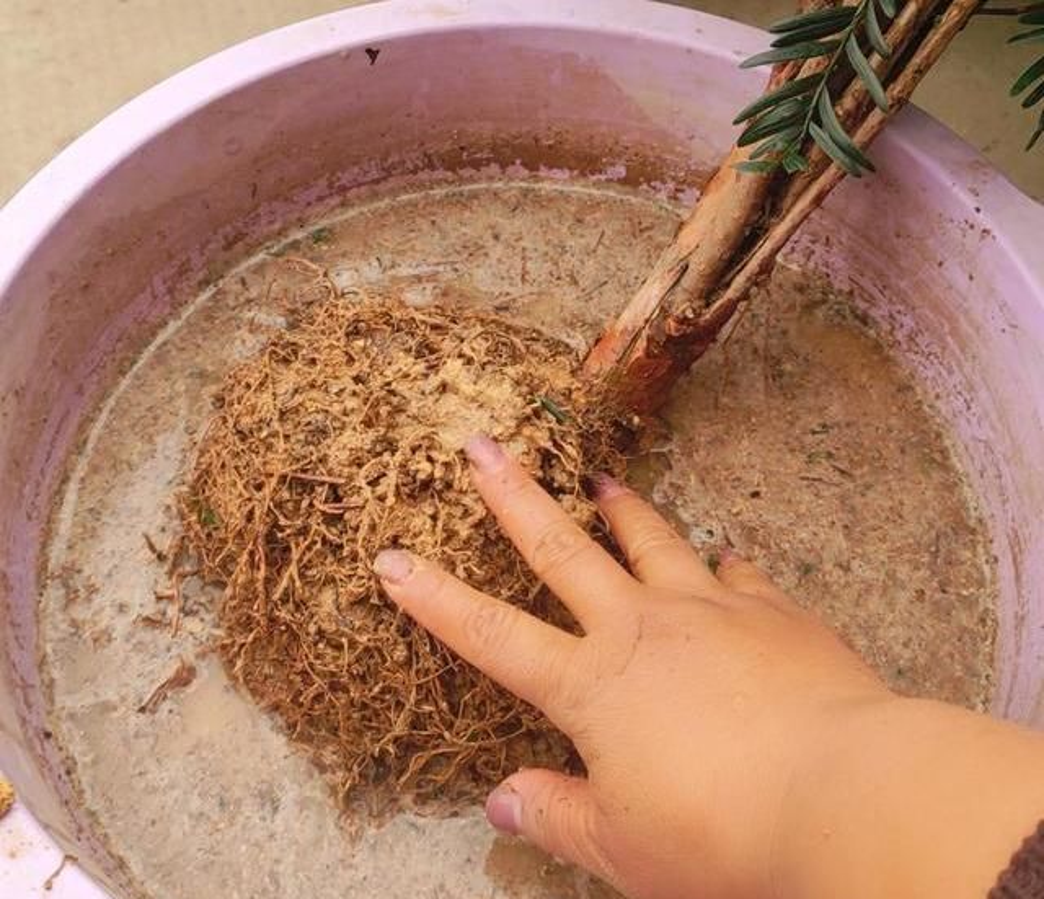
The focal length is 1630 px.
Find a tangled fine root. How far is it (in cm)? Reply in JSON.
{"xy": [369, 493], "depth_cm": 49.6}
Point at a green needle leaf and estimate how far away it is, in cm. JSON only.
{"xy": [791, 53], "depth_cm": 47.3}
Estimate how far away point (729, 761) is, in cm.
41.2
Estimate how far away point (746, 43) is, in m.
0.55
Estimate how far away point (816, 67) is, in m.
0.49
